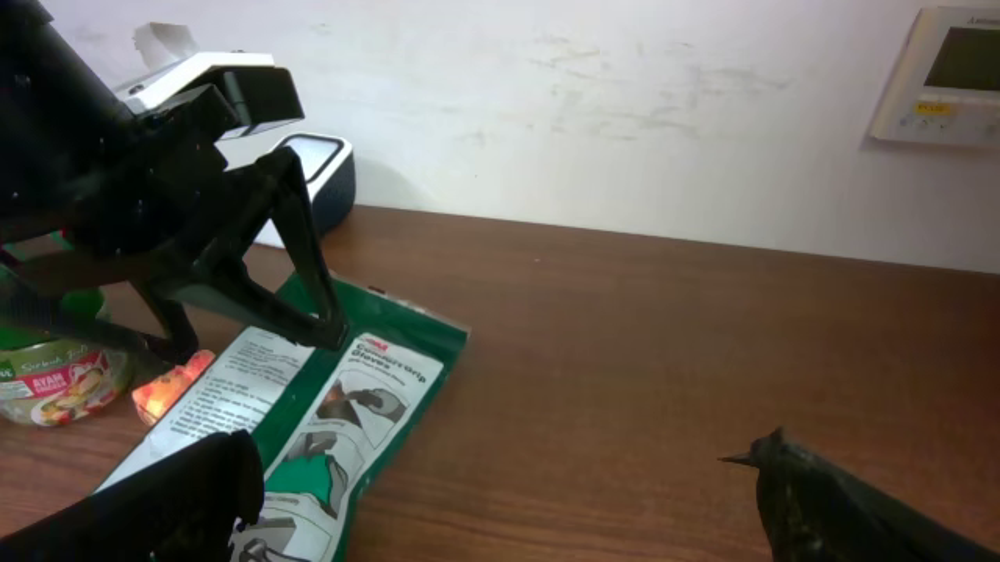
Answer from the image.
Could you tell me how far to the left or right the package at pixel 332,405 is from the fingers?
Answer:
left: 3.8 in
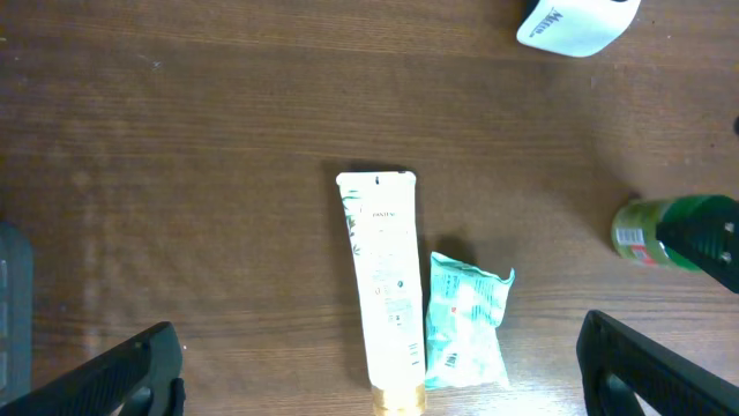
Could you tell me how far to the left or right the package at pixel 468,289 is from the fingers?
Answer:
right: 3.4 in
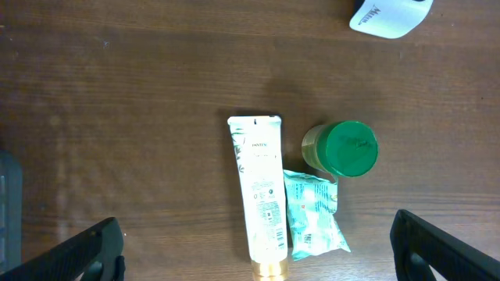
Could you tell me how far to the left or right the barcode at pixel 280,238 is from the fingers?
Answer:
right: 1.5 in
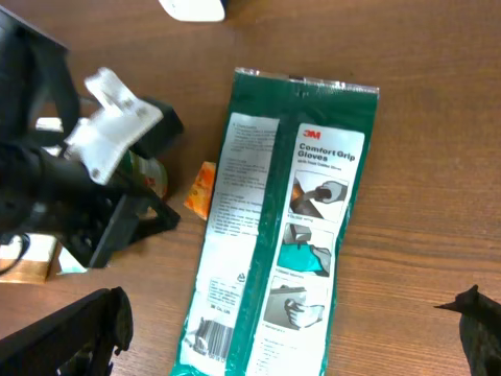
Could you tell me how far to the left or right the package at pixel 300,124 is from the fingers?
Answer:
right: 0.5 in
